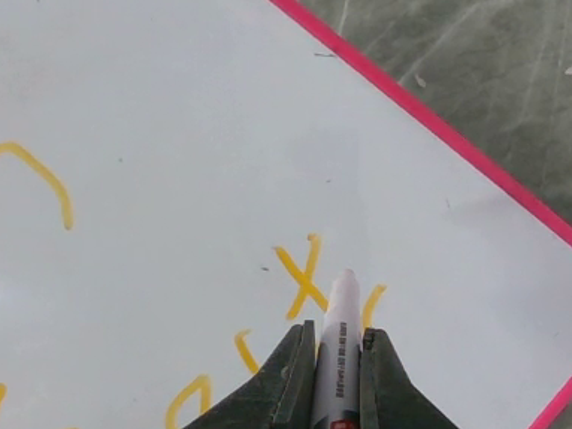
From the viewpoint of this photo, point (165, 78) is 25 centimetres away.
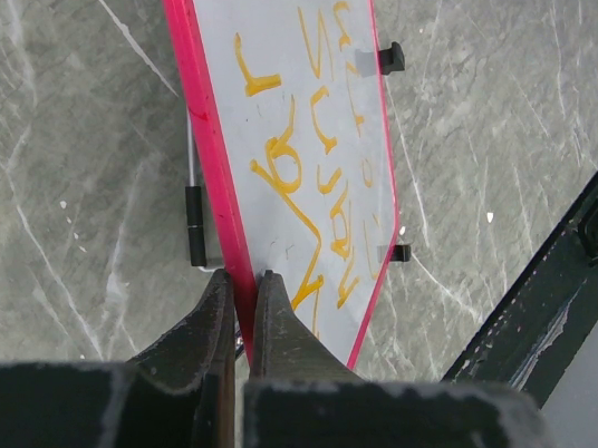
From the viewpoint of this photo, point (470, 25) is 44 centimetres away.
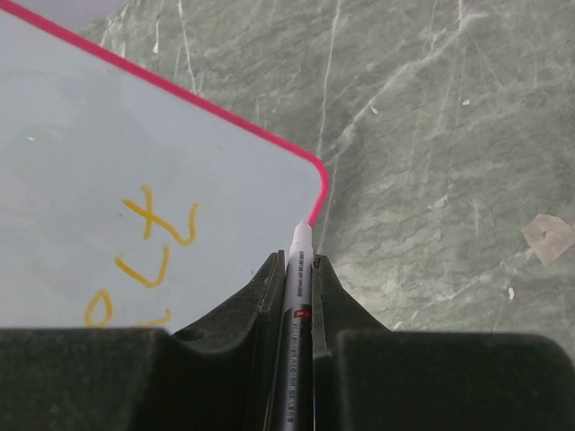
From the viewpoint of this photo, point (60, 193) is 24 centimetres away.
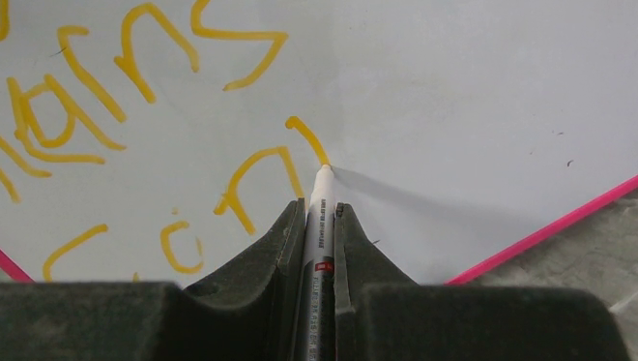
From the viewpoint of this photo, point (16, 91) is 17 centimetres away.
